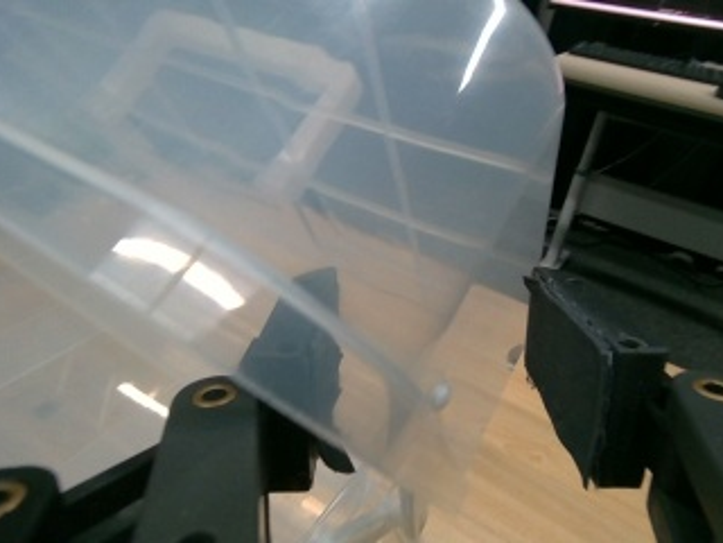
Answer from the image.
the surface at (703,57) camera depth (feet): 4.2
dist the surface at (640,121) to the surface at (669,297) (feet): 3.0
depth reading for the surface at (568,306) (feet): 0.3
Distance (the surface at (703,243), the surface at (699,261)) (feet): 1.4
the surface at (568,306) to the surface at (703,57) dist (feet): 5.3
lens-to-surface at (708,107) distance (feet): 3.0
